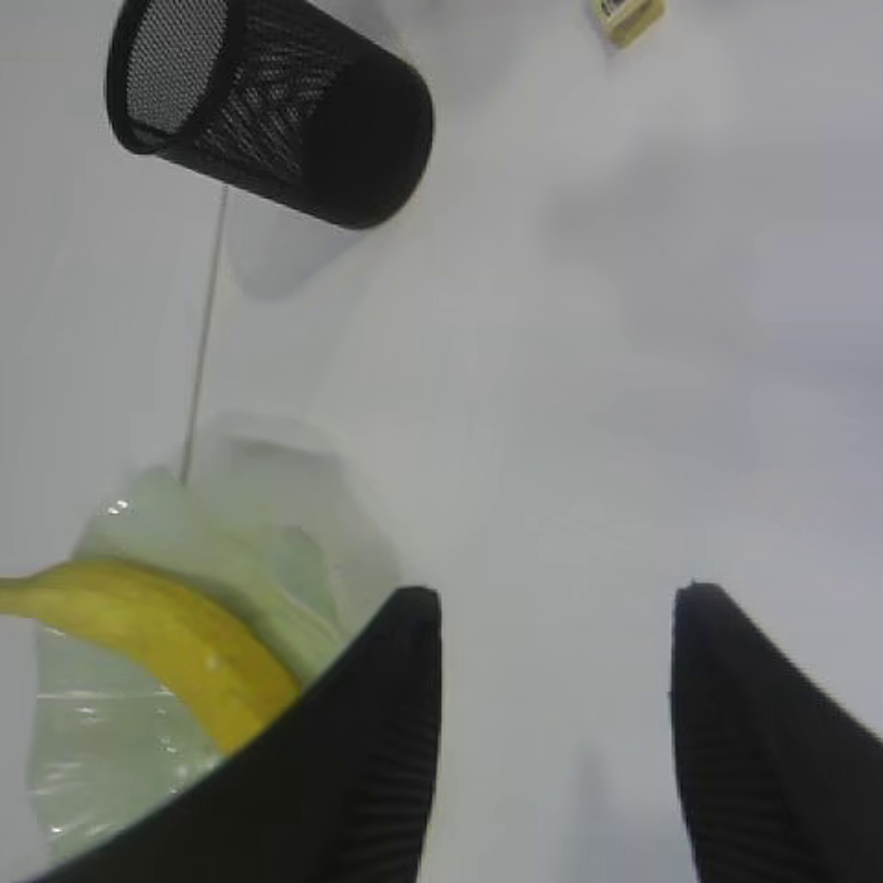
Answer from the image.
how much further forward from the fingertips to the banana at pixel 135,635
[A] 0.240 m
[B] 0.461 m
A
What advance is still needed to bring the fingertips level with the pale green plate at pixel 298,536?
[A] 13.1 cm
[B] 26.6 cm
B
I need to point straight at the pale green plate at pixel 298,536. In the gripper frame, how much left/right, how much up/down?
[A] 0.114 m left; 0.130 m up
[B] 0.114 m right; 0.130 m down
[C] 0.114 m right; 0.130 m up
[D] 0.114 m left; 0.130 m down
D
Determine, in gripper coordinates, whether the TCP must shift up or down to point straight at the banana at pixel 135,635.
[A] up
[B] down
B
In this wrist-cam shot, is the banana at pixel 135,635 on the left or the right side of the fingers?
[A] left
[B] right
A
